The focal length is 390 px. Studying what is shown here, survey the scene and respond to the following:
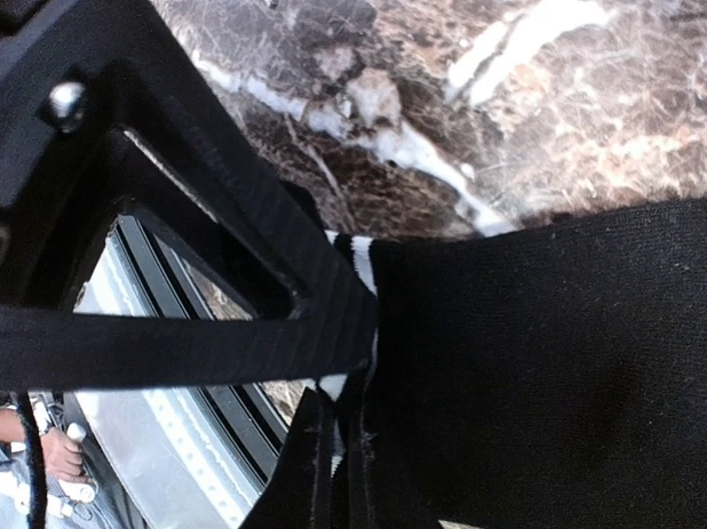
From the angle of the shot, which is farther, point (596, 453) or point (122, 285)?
point (122, 285)

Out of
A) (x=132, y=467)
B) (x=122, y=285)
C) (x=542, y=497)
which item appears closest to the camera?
(x=542, y=497)

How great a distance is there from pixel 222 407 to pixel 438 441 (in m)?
0.101

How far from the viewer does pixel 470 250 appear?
7.3 centimetres

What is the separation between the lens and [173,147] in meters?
0.055

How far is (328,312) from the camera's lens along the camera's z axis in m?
0.070

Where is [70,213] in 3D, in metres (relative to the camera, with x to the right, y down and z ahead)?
(-0.054, -0.010, 0.061)

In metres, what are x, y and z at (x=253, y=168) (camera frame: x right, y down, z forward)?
(-0.016, -0.016, 0.061)

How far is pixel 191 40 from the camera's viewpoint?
0.363 feet

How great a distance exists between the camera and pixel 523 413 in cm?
7.4

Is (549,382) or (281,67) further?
(281,67)

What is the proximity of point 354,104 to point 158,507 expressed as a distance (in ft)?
1.390

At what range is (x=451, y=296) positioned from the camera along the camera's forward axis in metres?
0.079

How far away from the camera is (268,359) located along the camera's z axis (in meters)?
0.063

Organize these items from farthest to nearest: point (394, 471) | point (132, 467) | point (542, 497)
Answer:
point (132, 467) → point (542, 497) → point (394, 471)

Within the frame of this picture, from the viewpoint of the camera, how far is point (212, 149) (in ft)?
0.184

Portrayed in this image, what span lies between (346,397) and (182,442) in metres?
0.170

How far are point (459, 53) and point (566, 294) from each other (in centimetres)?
4.8

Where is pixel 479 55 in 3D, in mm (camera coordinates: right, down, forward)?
(23, -38, 62)

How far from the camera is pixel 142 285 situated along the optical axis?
177mm

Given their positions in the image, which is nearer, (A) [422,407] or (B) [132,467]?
(A) [422,407]

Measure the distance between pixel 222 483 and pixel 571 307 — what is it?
7.38 inches
